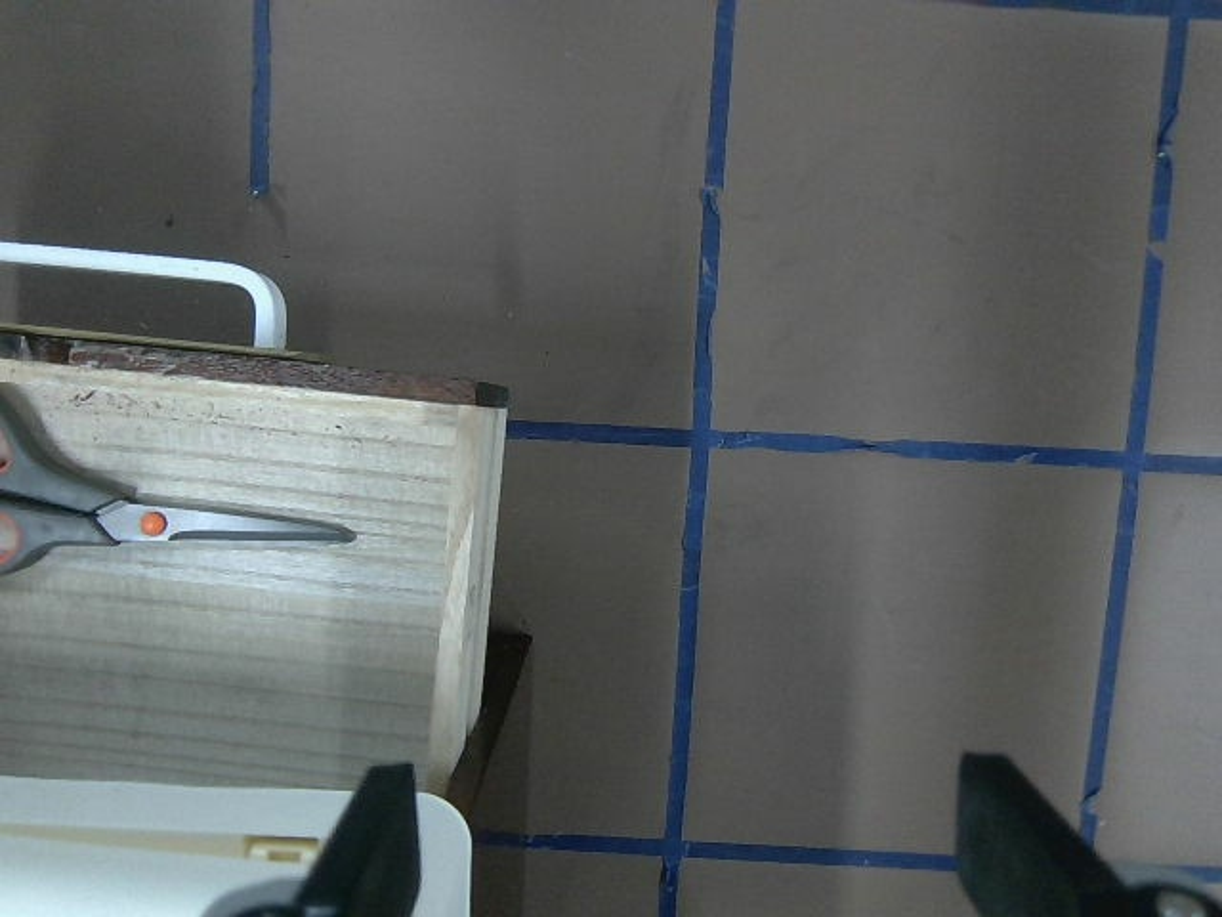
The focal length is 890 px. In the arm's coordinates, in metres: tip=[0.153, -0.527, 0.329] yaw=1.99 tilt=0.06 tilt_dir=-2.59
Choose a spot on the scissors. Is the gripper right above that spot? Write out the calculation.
Scissors: at (52, 505)
Going straight down, the gripper lands at: (643, 531)
Error right in the image ≈ -0.248 m
Error up in the image ≈ 0.033 m
Image right, in the arm's axes = (cos(yaw), sin(yaw)) = (cos(1.99), sin(1.99)) = (-0.407, 0.913)
Image up, in the arm's axes = (-sin(yaw), cos(yaw)) = (-0.913, -0.407)
Move = error right × image right + error up × image up = -0.248 × (-0.407, 0.913) + 0.033 × (-0.913, -0.407) = (0.071, -0.240) m
Goal = tip + move = (0.153, -0.527) + (0.071, -0.240) = (0.224, -0.767) m
Distance to move = √(0.071² + (-0.240)²) = 0.250 m
Lined up (within 0.02 m)? 0.250 ≥ 0.02, so no
